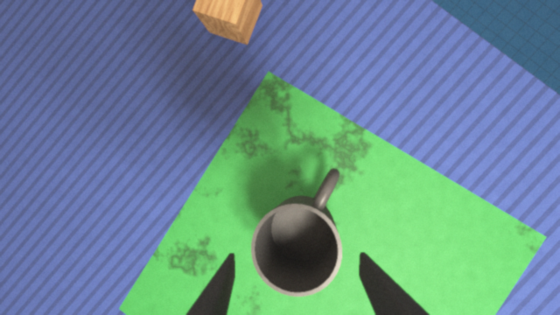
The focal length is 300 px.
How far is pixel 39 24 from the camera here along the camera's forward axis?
0.377 metres

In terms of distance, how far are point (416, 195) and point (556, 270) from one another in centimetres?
14.7

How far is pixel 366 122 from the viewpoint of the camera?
0.321 meters

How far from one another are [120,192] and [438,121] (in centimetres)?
36.3

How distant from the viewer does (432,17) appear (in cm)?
31.8

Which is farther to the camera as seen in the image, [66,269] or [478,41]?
[66,269]

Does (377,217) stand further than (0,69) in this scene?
No

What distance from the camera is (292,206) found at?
0.234m

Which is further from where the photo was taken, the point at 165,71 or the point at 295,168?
the point at 165,71

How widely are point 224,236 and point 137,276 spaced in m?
0.113

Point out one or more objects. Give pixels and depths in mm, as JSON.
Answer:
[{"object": "mug", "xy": [299, 243], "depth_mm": 318}, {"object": "cube", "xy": [229, 17], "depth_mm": 296}]

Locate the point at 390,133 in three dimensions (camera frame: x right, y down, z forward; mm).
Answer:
(117, -25, 317)

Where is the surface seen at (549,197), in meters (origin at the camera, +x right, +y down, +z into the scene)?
(0.265, 0.039, 0.295)

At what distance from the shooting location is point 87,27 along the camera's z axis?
0.369m

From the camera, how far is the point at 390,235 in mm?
311

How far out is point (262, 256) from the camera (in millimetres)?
255

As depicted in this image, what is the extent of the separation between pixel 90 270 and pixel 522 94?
0.508 metres

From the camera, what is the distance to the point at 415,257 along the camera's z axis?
30.7 centimetres
